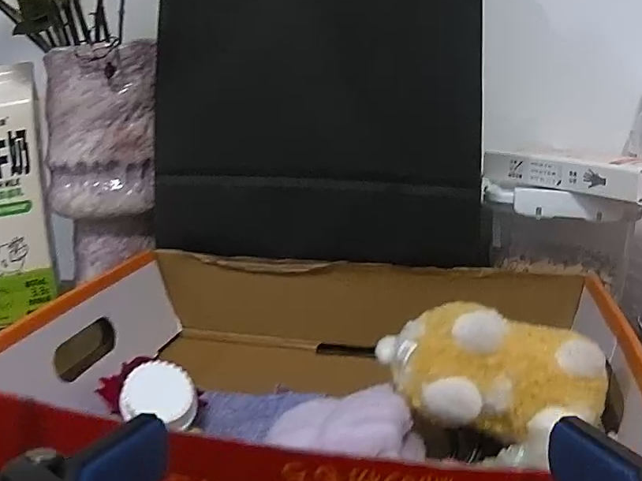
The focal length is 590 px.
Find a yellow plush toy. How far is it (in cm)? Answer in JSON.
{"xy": [466, 366], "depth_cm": 23.8}
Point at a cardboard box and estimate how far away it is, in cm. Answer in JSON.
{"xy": [251, 326], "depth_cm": 43.8}
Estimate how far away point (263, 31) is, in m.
0.393
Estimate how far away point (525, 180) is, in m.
0.398
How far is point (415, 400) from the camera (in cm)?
24.0
